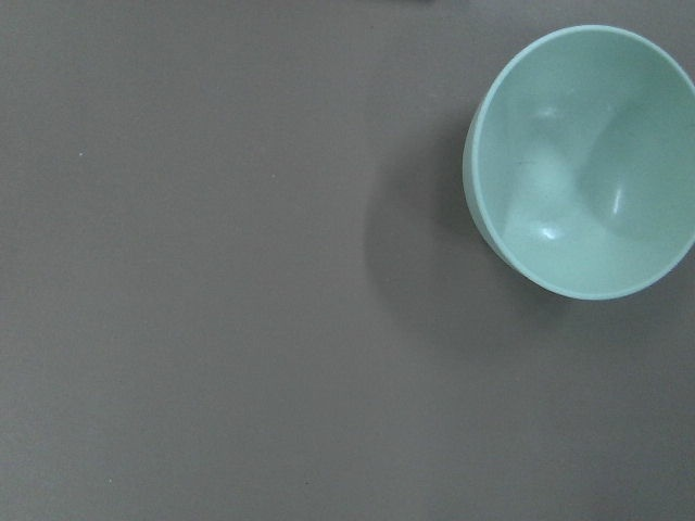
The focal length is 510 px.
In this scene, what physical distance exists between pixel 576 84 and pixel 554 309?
0.13 m

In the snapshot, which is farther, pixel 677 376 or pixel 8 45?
pixel 677 376

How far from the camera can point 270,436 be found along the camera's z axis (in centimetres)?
28.2

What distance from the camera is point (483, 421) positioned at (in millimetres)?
304

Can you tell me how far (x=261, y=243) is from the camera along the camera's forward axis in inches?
10.90

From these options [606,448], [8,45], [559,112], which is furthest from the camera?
[606,448]

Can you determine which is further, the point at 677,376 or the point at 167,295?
the point at 677,376

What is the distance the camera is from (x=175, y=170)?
0.27m

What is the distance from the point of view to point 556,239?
299mm

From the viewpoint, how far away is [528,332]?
307mm

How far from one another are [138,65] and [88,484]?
8.73 inches

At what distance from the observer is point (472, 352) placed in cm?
30.1

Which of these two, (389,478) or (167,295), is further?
(389,478)

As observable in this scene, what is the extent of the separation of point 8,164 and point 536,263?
0.923 feet

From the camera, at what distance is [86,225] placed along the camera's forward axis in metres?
0.26

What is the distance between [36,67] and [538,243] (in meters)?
0.28

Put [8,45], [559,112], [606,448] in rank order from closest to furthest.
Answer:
[8,45] → [559,112] → [606,448]

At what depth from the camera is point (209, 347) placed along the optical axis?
27.4 centimetres

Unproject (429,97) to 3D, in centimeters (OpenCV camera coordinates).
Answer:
(4.7, -9.5, 29.0)

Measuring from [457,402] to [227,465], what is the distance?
5.38 inches

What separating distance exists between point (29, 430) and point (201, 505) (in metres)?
0.10

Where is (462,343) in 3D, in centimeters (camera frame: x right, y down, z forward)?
(6.8, 4.8, 30.0)

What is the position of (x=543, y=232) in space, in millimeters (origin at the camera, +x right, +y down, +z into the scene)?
(116, -18, 300)
